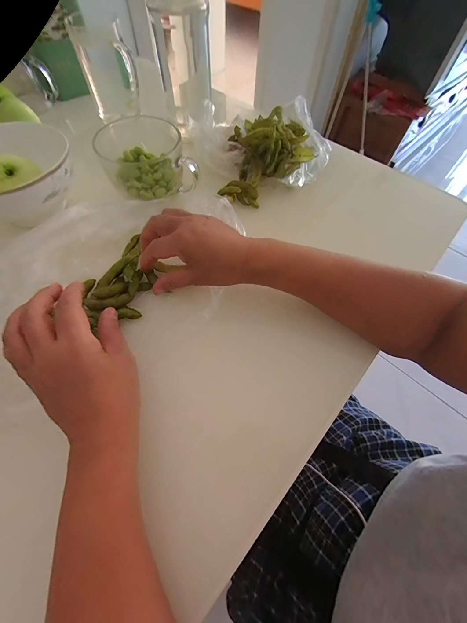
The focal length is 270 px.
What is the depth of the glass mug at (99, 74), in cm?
43.9
